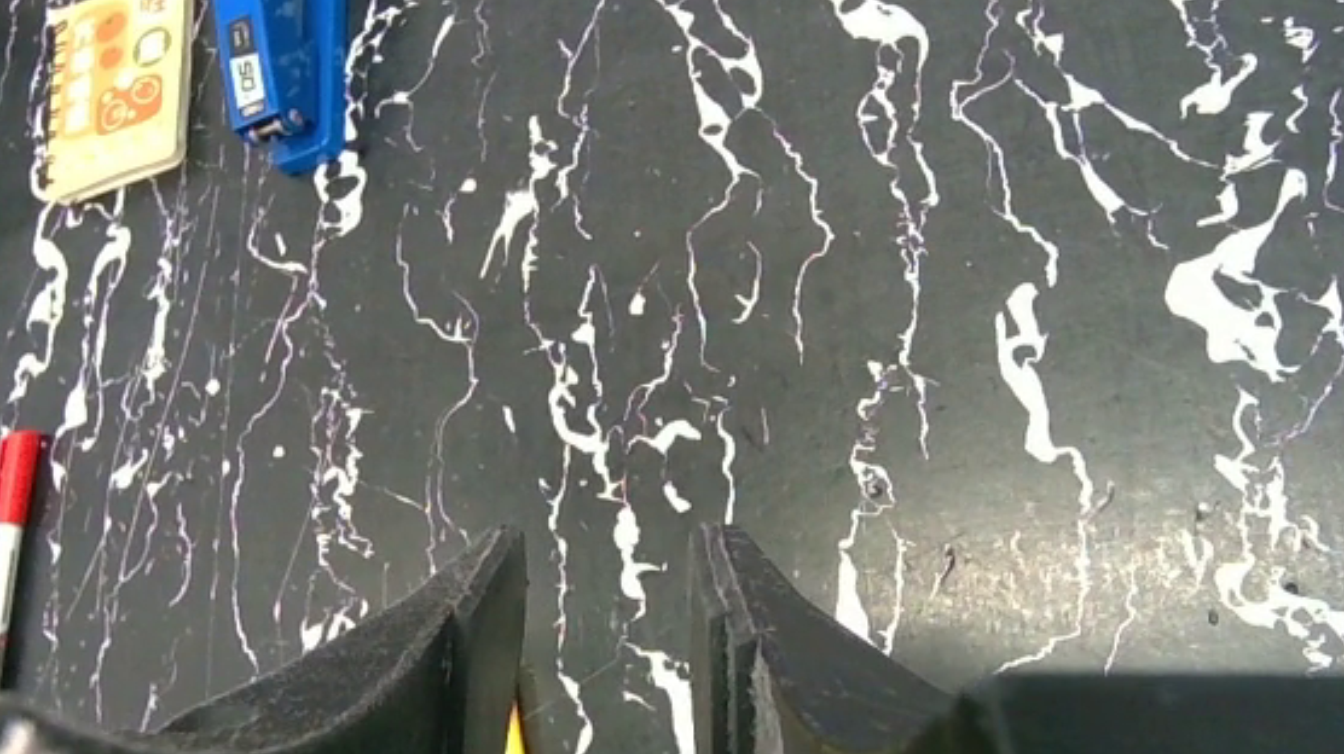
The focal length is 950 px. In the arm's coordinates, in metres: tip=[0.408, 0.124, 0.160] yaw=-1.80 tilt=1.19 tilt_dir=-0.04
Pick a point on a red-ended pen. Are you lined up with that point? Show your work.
Red-ended pen: pixel (13, 479)
Going straight down, the gripper lands at: (820, 611)
Error right in the picture: about -0.345 m
Error up in the picture: about 0.064 m
Picture right, in the arm's axes = (cos(yaw), sin(yaw)) = (cos(-1.80), sin(-1.80)) = (-0.227, -0.974)
Picture up, in the arm's axes = (-sin(yaw), cos(yaw)) = (0.974, -0.227)
Move = error right * picture right + error up * picture up = -0.345 * (-0.227, -0.974) + 0.064 * (0.974, -0.227) = (0.141, 0.322) m
Goal = tip + move = (0.408, 0.124) + (0.141, 0.322) = (0.549, 0.446) m
Length of the move = sqrt(0.141^2 + 0.322^2) = 0.352 m
Lined up (within 0.02 m)? 0.352 >= 0.02, so no
